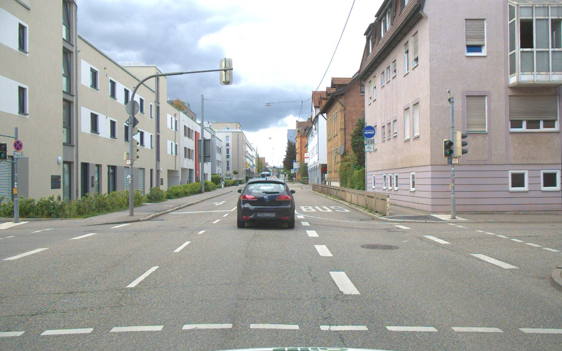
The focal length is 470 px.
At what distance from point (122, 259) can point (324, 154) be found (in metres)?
56.3

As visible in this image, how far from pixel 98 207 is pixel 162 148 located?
31.3 m

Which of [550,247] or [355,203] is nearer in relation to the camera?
[550,247]

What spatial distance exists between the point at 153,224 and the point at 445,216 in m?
10.5

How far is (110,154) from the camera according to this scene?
112ft

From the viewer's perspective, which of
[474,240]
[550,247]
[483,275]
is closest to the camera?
[483,275]

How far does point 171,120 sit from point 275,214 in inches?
1759

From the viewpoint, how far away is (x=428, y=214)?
18115 millimetres

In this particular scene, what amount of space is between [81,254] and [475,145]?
1459 cm

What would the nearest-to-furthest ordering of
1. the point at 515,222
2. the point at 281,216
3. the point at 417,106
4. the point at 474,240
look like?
the point at 474,240
the point at 281,216
the point at 515,222
the point at 417,106

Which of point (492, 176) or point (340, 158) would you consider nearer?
point (492, 176)

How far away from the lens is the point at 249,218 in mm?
13139

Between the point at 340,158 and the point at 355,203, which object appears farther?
the point at 340,158

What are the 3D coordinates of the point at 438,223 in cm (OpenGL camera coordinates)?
(520, -164, -1610)

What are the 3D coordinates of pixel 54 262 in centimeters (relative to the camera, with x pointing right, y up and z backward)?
(-437, -162, -893)

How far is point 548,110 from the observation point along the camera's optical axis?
724 inches

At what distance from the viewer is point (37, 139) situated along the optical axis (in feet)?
78.2

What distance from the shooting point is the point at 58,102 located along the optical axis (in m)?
26.2

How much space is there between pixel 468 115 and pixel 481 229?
19.5 ft

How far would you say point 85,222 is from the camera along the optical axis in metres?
16.9

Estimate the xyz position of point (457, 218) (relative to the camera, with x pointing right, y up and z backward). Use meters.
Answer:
(6.11, -1.57, -16.84)

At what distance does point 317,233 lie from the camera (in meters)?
12.9

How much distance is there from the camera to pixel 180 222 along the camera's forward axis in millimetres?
16833
